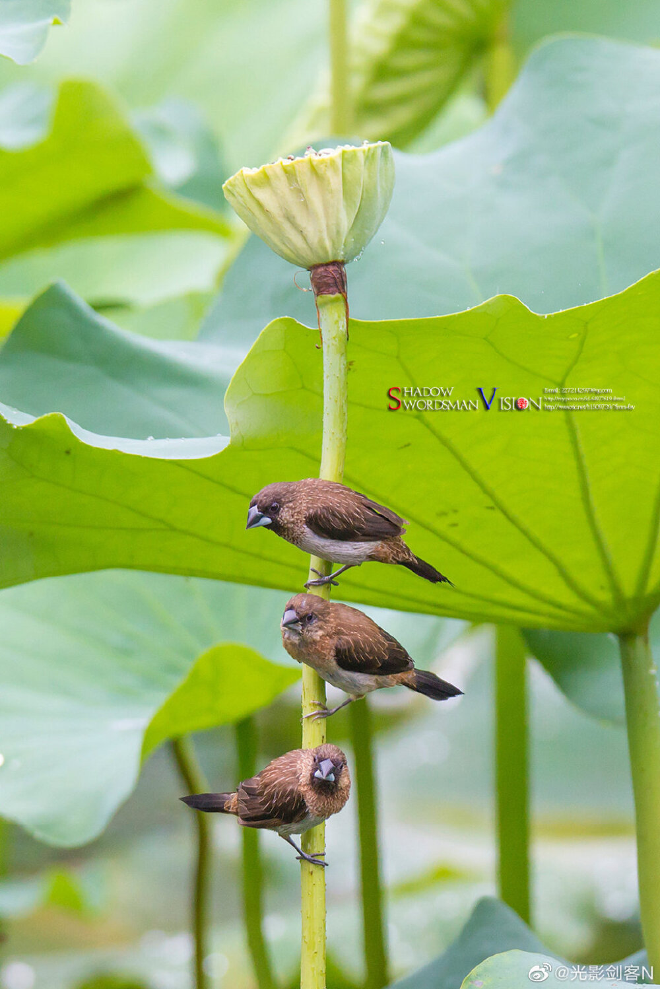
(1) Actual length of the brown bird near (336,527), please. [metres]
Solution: approx. 0.107 m
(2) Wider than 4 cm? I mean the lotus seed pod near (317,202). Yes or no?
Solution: yes
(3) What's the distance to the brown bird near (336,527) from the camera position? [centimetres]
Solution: approx. 69.2 cm
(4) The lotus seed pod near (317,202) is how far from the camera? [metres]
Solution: approx. 0.674 m
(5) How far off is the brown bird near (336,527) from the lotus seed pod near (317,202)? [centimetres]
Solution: approx. 15.9 cm
